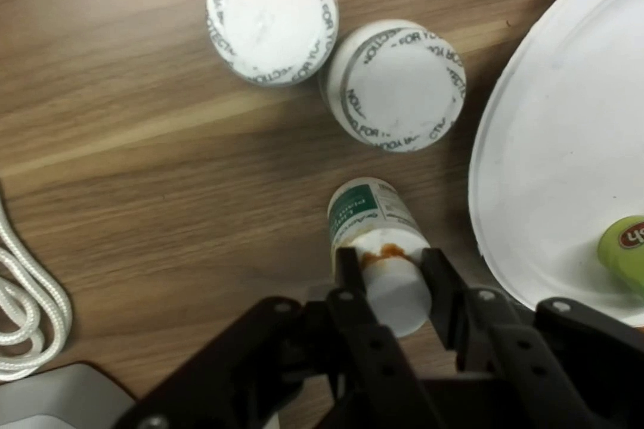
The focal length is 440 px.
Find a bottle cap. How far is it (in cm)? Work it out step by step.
Pixel: (271, 34)
Endpoints: (213, 43), (334, 43)
Size in pixels = 334 - 213 = 121 px
Real size: about 3.7 cm
Depth = focal length * real size / size in pixels = 440 * 3.7 / 121 = 13.5 cm
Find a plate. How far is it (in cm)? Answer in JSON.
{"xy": [581, 155], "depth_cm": 24.1}
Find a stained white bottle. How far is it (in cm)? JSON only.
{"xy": [372, 224], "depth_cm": 17.5}
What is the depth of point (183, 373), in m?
0.09
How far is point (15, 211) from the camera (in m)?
0.23
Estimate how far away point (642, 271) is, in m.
0.23
